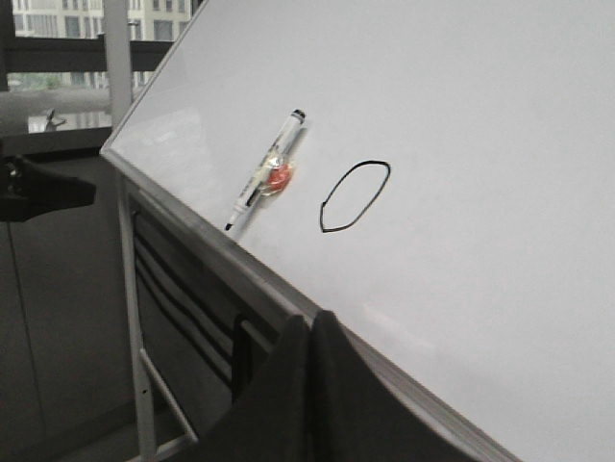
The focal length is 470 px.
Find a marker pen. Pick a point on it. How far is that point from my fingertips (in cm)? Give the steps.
Where the fingertips would meet: at (314, 348), depth ~ 11.7 cm
Marker pen: at (274, 158), depth ~ 46.0 cm
Ahead = object depth - fingertip depth = 46.0 - 11.7 = 34.3 cm
Right of the fingertips ~ -3.7 cm
Down from the fingertips ~ -9.3 cm
Straight-line distance = sqrt(ahead**2 + right**2 + down**2) = sqrt(34.3**2 + (-3.7)**2 + (-9.3)**2) = 35.7 cm
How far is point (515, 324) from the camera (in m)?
0.272
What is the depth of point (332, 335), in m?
0.100
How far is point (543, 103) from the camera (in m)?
0.321
